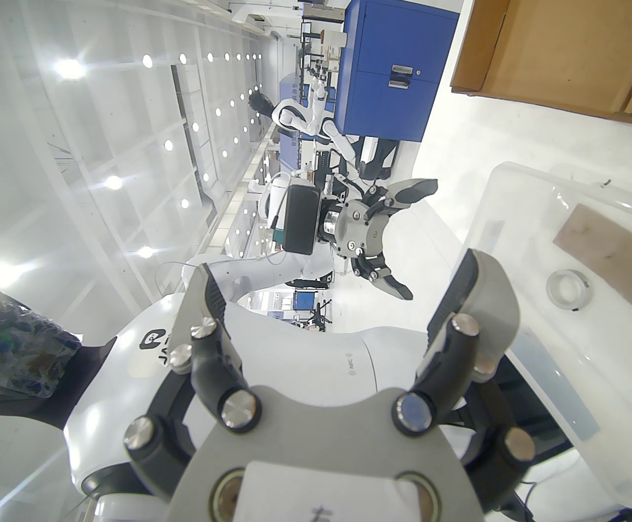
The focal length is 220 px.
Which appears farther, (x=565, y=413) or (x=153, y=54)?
(x=153, y=54)

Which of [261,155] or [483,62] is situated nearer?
[483,62]

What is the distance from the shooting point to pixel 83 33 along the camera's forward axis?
7.972 ft

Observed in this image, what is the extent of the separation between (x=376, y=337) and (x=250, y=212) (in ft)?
17.076

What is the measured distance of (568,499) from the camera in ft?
0.834

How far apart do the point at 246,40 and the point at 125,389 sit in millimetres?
7279

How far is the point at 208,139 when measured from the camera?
4691 mm

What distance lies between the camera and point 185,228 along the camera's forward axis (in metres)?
4.244

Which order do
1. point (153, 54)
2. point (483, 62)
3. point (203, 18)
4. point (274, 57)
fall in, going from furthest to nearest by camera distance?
1. point (274, 57)
2. point (203, 18)
3. point (153, 54)
4. point (483, 62)

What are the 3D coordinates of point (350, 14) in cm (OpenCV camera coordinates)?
(8.1, -117.1, 112.5)

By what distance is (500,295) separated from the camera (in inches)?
3.05

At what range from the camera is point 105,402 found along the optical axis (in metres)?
0.291

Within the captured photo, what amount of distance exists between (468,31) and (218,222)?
17.292 ft

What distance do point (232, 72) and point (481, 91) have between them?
6.636 meters

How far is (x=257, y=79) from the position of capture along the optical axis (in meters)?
5.560

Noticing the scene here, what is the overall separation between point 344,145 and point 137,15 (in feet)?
12.471

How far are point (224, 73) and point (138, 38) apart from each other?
6.861ft

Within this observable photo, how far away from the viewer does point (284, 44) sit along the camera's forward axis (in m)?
5.339

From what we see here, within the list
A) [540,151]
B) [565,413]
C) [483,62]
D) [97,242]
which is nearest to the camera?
[565,413]

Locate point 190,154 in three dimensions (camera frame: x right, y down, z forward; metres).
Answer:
(-2.895, -1.791, 4.418)

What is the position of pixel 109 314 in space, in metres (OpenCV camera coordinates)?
(-3.032, 0.946, 2.962)

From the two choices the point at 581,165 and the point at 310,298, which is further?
the point at 310,298

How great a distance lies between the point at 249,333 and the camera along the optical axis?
393 millimetres
